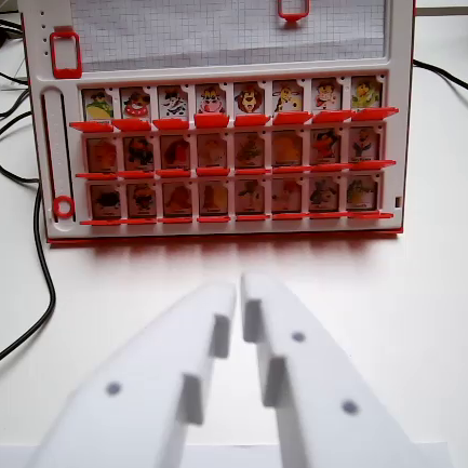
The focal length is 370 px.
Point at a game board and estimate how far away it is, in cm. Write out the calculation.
Position in the image: (224, 119)
Endpoints: (34, 121), (408, 121)
Apparent size = 408 - 34 = 374 px
Physical size ≈ 30.3 cm
Depth = focal length × physical size / apparent size = 370 × 30.3 / 374 = 30.0 cm
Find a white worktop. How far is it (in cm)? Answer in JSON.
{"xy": [457, 324], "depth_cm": 27.2}
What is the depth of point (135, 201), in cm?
32.8
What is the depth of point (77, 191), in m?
0.322
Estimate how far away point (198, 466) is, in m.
0.225
